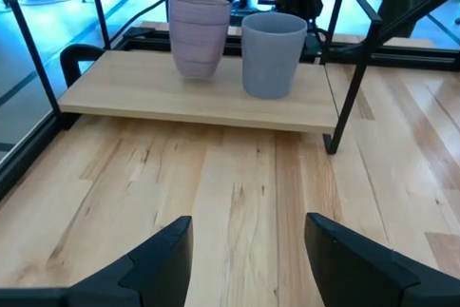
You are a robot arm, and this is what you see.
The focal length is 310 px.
In this image, the shelf board at (132, 86) sits on the gripper's left.
To bring the jaws onto the shelf board at (132, 86) vertically in the wrist view, the gripper should travel 0.9 inches up.
Measured along the approach axis, the fingertips are short of the shelf board at (132, 86) by 15.7 inches.
